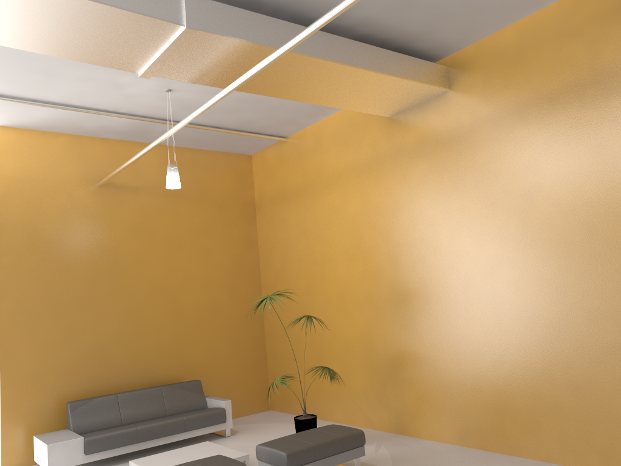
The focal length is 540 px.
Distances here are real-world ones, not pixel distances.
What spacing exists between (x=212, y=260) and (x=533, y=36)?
578cm

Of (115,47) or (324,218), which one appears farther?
(324,218)

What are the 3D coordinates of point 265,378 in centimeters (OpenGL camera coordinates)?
(-77, -251, -924)

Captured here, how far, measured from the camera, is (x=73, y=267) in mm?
7601

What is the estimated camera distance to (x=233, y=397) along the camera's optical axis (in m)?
8.81

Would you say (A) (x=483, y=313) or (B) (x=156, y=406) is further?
(B) (x=156, y=406)

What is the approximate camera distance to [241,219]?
9428 millimetres

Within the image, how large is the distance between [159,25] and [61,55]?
1004mm

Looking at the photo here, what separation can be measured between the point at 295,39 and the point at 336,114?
3.83 meters

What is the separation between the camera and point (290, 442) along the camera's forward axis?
535 centimetres

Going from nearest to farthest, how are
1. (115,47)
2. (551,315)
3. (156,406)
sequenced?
(115,47) < (551,315) < (156,406)

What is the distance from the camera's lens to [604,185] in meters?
4.93

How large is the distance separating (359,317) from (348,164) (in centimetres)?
218

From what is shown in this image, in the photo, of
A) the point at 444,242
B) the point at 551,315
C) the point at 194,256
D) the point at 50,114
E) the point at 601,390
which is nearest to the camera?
the point at 601,390

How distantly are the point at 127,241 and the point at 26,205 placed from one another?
1.44 metres

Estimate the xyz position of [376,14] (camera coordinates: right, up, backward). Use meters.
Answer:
(0.65, 2.14, -5.27)

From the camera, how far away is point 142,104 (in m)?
6.98

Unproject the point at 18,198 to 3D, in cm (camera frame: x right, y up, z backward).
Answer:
(-397, 47, -731)

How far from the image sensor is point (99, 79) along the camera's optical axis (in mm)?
6161

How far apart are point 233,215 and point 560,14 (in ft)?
19.2

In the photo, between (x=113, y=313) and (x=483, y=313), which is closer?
(x=483, y=313)

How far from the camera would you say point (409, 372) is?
22.2 feet

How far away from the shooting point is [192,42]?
450 cm
